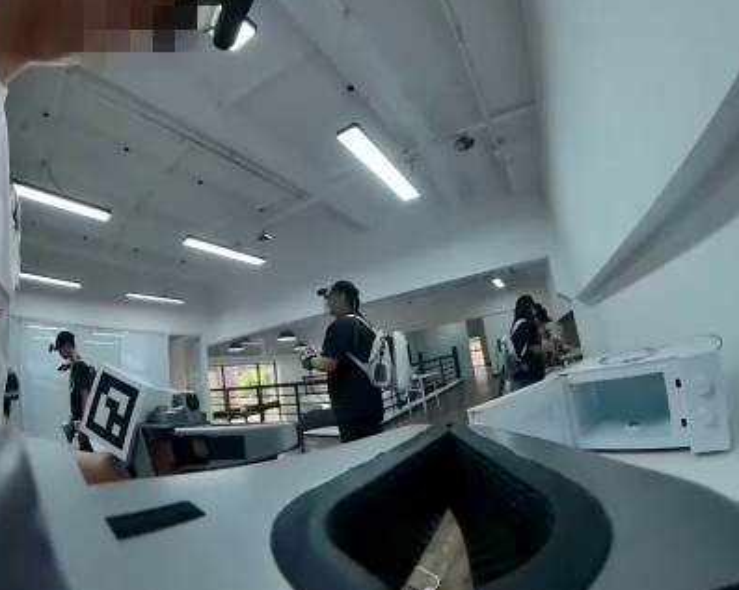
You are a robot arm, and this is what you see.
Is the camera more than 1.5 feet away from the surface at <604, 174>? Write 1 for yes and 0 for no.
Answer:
1
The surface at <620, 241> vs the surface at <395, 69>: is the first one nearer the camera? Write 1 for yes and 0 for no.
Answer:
1
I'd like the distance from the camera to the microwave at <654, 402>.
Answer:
Estimated at 1.9 feet.
